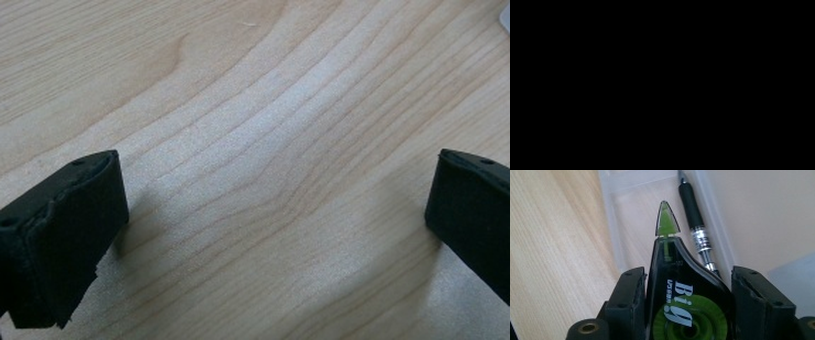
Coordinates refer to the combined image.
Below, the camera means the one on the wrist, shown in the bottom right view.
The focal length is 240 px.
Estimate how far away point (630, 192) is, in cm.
19.9
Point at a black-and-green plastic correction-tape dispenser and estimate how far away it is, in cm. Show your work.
Position in the image: (685, 318)
Endpoints: (646, 299), (733, 301)
Span in pixels = √((733 − 646)² + (301 − 299)²) = 87 px
Actual span ≈ 3.3 cm
Distance = focal length × actual span ÷ span in pixels = 240 × 3.3 ÷ 87 = 9.1 cm
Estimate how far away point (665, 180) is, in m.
0.199
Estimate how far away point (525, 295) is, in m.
0.182
